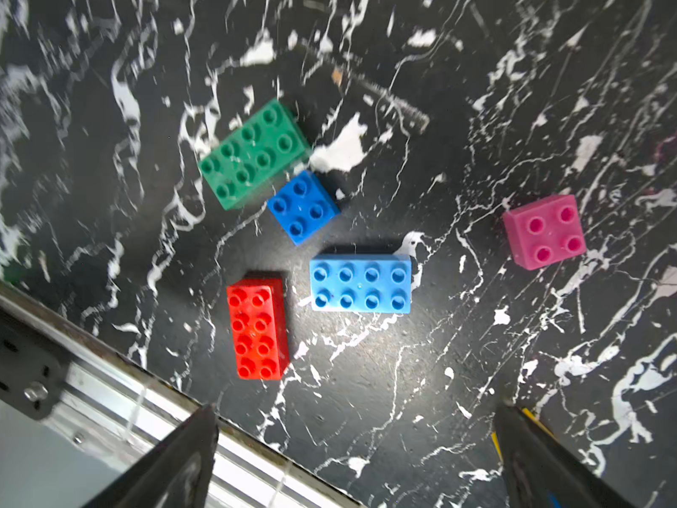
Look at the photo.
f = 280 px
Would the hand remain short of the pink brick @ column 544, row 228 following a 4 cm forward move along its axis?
yes
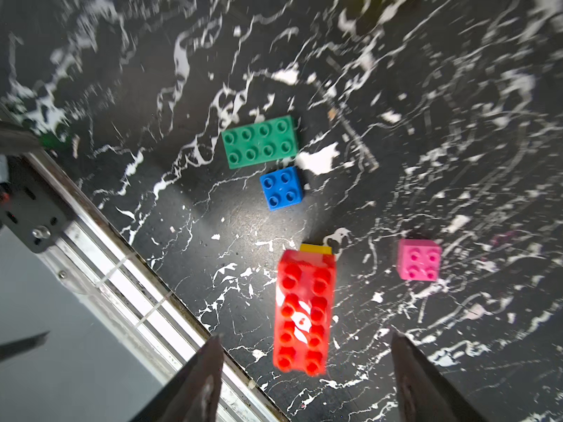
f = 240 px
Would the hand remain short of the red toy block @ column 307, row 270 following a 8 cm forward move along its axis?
no
